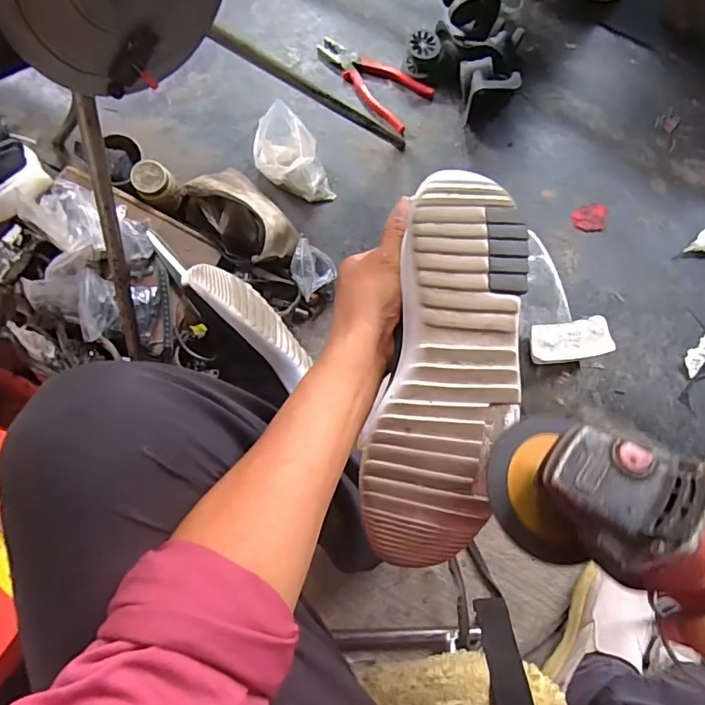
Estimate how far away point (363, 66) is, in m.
0.764
